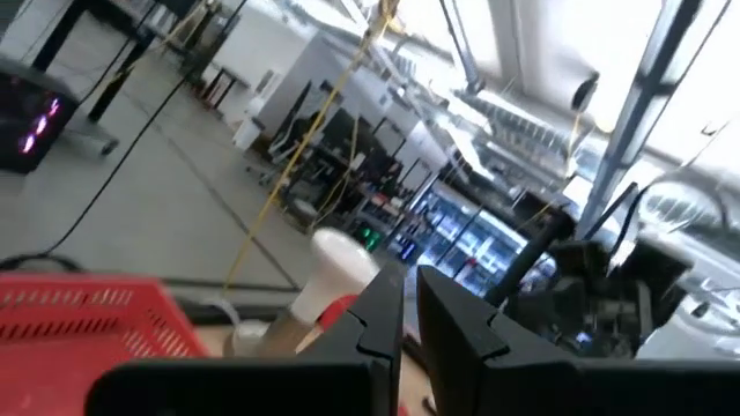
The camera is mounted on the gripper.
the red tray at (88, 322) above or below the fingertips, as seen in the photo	below
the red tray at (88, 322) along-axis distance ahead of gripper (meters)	0.155
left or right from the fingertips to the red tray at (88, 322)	left
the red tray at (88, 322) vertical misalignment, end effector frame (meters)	0.132 down
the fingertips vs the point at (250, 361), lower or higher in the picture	higher
